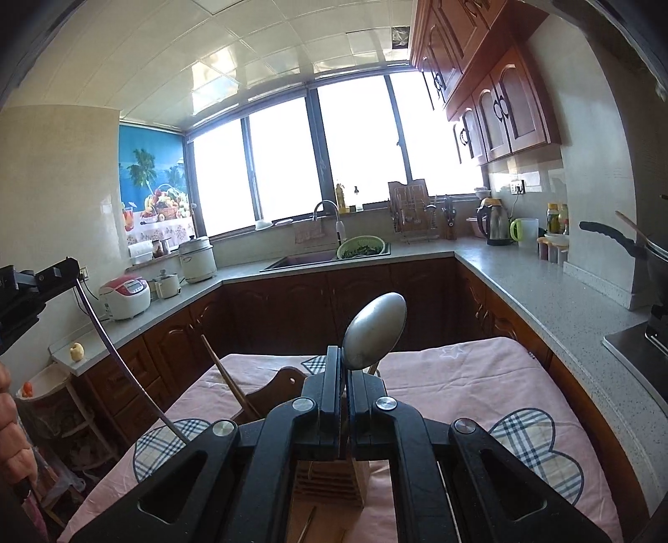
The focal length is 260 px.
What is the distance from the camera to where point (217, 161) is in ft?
6.869

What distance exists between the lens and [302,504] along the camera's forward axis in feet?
0.802

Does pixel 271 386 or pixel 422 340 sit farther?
pixel 422 340

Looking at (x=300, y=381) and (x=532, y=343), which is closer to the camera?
(x=300, y=381)

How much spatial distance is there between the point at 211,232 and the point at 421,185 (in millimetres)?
1995

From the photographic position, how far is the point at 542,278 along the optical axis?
2.201 ft

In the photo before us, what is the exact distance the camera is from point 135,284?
1.060m

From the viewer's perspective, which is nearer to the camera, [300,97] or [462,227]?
[462,227]

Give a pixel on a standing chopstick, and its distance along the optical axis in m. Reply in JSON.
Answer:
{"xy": [233, 386], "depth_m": 0.276}

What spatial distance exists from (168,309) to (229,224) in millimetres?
1372

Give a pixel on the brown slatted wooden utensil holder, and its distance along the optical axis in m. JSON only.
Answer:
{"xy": [330, 476], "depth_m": 0.215}

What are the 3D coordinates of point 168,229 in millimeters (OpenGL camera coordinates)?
(-1505, 508, -1871)

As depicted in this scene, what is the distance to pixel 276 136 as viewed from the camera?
195.5 cm

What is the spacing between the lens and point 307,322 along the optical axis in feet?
5.120

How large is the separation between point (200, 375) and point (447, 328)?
1.463 meters

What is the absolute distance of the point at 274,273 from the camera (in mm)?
1493

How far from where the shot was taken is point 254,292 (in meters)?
1.560

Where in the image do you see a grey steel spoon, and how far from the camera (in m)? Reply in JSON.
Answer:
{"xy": [376, 330], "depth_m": 0.100}

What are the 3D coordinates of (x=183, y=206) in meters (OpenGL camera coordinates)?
(-1.500, 0.769, -2.056)

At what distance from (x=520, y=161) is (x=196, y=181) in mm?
2769
